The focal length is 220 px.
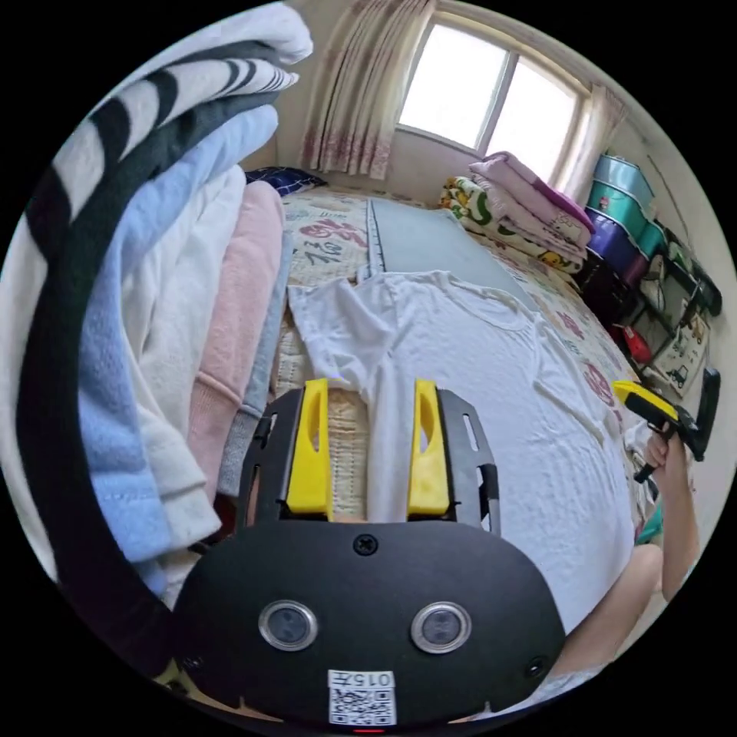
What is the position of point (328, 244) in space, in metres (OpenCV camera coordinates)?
(-0.106, -0.340, 0.493)

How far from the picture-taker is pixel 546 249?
0.953 metres

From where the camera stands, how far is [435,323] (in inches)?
13.31

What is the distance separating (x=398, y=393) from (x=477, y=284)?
0.436 metres

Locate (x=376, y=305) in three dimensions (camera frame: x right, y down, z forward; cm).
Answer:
(1.3, -11.9, 35.5)

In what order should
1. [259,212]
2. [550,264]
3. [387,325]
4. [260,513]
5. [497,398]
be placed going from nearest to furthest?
[260,513]
[259,212]
[497,398]
[387,325]
[550,264]

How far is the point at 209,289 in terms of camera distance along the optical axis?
10.1cm

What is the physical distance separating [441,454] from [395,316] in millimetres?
282

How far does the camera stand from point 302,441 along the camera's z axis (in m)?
0.080

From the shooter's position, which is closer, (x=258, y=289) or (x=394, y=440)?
(x=258, y=289)

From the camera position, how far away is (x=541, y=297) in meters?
0.651

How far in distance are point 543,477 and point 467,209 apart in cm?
140.0

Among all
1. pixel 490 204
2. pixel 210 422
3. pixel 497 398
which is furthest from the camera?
pixel 490 204

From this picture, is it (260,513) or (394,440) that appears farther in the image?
(394,440)

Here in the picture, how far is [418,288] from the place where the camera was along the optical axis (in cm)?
39.9

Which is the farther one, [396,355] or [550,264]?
[550,264]

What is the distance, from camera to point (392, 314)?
333 millimetres

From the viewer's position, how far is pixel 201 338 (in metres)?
0.097

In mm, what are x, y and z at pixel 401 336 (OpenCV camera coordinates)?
(45, -56, 301)

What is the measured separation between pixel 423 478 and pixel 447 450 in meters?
0.016

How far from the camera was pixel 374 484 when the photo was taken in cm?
19.6

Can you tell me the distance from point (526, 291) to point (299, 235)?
30.67 inches

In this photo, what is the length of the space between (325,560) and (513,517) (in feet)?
0.796
